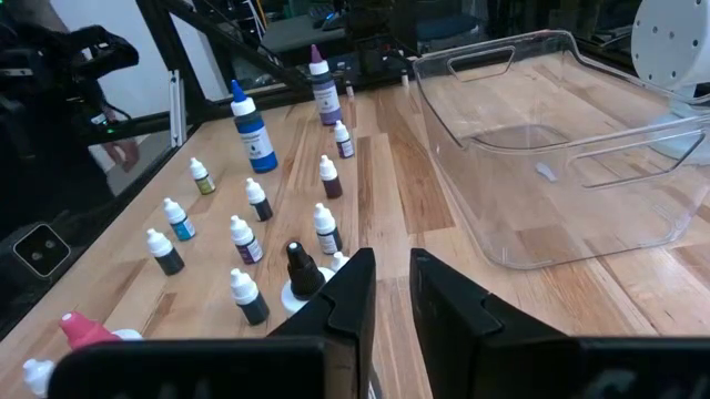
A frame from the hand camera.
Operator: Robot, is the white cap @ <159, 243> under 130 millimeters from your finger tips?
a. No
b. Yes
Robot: a
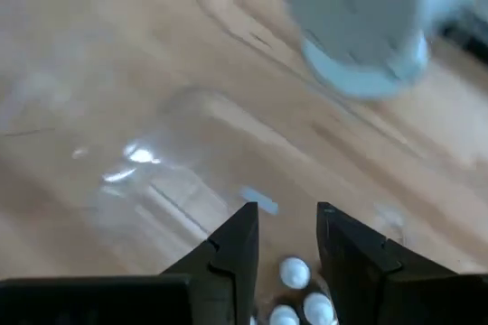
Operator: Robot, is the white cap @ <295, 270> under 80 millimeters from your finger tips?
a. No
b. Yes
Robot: a
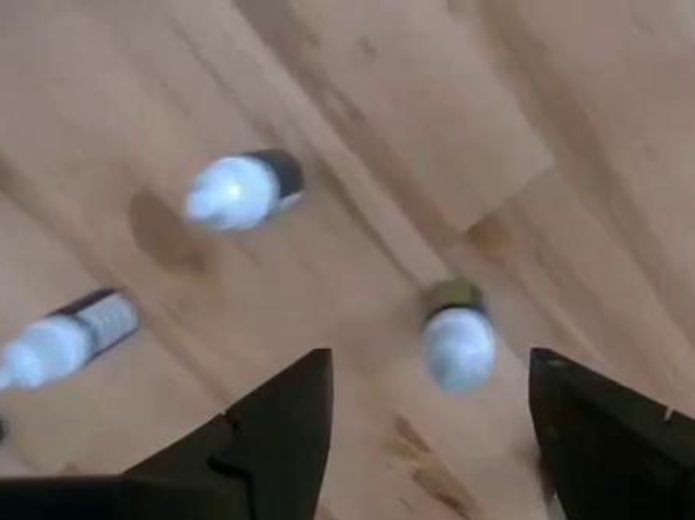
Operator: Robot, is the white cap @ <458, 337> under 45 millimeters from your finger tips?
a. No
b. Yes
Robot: b
